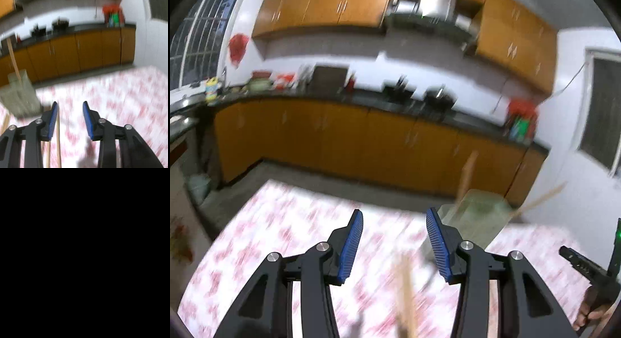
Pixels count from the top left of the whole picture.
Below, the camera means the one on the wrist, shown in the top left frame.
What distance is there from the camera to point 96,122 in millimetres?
85

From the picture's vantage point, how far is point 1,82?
1.255 meters

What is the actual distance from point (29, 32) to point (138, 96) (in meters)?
2.029

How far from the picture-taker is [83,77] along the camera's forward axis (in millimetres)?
1561

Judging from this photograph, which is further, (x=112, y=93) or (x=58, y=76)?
(x=58, y=76)

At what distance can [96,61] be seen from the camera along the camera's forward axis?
1.533 m

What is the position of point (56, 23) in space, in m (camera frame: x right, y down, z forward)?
(-0.410, -0.982, 1.188)

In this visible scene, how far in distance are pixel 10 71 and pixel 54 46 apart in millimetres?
938

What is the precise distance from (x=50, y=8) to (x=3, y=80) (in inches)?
67.92

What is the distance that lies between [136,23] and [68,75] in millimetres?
1671

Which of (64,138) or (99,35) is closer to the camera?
(64,138)

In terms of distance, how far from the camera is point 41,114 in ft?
0.925

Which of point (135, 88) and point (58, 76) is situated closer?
point (135, 88)

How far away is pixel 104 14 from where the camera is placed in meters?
1.459

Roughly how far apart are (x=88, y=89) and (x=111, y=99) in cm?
10.8

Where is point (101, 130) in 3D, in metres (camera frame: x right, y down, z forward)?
(0.018, 0.043, 0.076)

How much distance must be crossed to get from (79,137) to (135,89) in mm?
289

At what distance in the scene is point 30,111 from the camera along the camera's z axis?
0.257 metres

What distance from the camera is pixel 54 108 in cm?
10.4

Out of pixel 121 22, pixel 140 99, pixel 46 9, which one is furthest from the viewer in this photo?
pixel 121 22

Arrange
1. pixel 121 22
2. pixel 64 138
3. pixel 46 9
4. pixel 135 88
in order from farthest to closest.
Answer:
pixel 121 22
pixel 46 9
pixel 135 88
pixel 64 138

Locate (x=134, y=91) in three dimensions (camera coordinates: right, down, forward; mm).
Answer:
(210, 31, 336)

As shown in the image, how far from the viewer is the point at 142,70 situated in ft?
1.479
